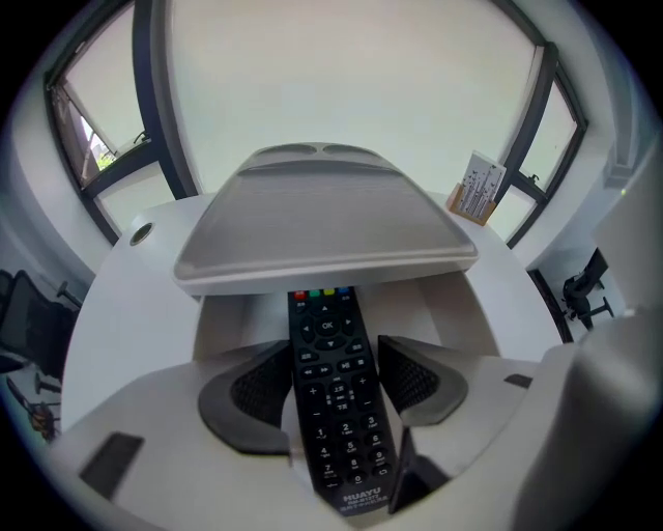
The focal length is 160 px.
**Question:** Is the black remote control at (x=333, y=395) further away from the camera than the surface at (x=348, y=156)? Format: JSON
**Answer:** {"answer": false}

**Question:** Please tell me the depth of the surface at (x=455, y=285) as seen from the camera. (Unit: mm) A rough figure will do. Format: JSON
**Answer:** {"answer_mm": 103}

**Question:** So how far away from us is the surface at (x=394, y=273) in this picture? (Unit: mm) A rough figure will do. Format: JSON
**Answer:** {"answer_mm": 81}

